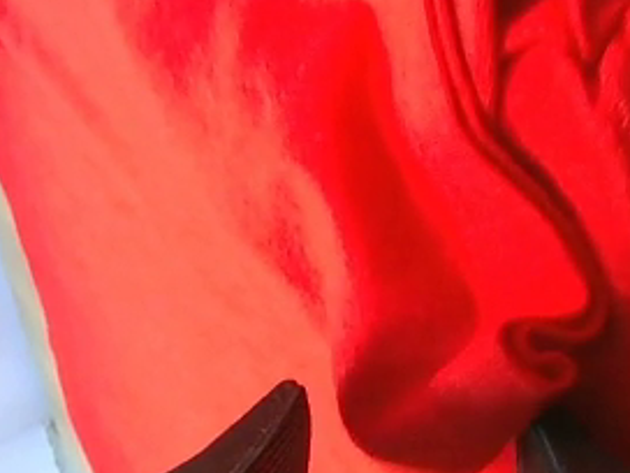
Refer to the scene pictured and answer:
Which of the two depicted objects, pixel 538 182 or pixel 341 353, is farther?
pixel 341 353

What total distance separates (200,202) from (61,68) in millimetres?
123

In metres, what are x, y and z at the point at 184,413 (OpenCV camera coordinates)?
(-0.053, 0.074, 0.384)

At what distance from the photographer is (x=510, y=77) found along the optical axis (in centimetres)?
11.7

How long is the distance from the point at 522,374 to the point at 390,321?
1.11 inches

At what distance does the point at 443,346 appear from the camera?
0.142 metres

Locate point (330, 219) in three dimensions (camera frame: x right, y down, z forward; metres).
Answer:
(0.003, -0.003, 0.150)

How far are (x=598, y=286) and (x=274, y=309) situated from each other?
5.52 inches

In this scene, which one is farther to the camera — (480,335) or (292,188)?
(292,188)

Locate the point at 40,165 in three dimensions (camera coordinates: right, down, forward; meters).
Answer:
(-0.134, -0.034, 0.475)

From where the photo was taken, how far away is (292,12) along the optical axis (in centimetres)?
15.9

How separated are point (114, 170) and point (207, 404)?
93mm

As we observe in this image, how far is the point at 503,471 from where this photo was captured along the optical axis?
163mm

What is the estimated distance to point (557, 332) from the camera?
121 millimetres

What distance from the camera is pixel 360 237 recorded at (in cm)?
14.6

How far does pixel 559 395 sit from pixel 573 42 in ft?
0.172

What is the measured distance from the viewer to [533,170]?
12.2cm

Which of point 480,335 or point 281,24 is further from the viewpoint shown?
point 281,24

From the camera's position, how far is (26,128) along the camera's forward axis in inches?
18.39

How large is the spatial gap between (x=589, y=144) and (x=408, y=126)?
0.125ft

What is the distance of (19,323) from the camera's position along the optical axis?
2.951 ft
